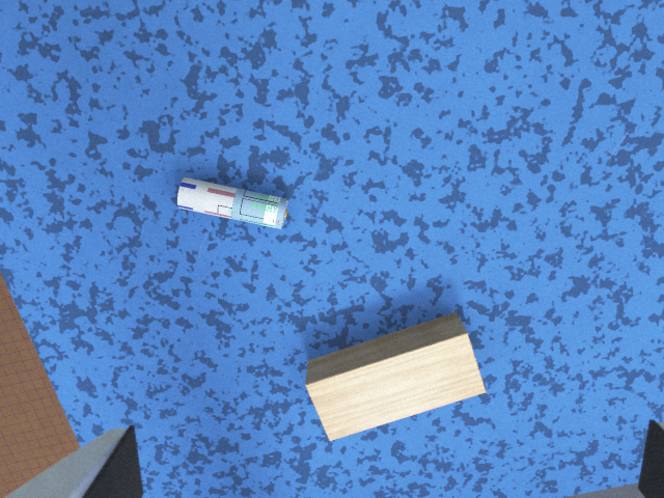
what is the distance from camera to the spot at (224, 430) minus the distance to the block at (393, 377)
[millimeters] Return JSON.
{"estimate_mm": 56}

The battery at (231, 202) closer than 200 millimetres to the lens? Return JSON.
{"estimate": false}

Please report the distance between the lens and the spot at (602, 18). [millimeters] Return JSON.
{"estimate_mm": 319}

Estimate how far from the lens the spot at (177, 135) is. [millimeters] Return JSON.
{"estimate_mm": 344}

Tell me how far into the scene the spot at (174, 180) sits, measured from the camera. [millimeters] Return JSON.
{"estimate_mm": 353}

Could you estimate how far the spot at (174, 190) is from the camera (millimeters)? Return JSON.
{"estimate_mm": 355}

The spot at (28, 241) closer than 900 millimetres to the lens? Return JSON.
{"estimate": true}

